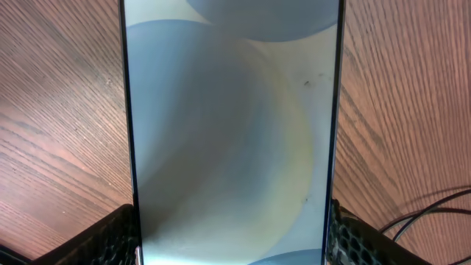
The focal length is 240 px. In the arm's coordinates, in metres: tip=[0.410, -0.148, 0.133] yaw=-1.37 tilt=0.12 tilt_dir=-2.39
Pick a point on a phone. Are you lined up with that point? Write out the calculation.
Phone: at (231, 61)
Going straight down, the gripper lands at: (233, 217)
Offset right in the image ≈ 0.000 m
Offset up in the image ≈ 0.059 m
Image right, in the arm's axes = (cos(yaw), sin(yaw)) = (cos(-1.37), sin(-1.37)) = (0.199, -0.980)
Image up, in the arm's axes = (-sin(yaw), cos(yaw)) = (0.980, 0.199)
Move = offset right × image right + offset up × image up = 0.000 × (0.199, -0.980) + 0.059 × (0.980, 0.199) = (0.058, 0.012) m
Target = tip + move = (0.410, -0.148) + (0.058, 0.012) = (0.468, -0.136) m
Length of the move = √(0.058² + 0.012²) = 0.059 m
Lined up (within 0.02 m)? 0.059 ≥ 0.02, so no
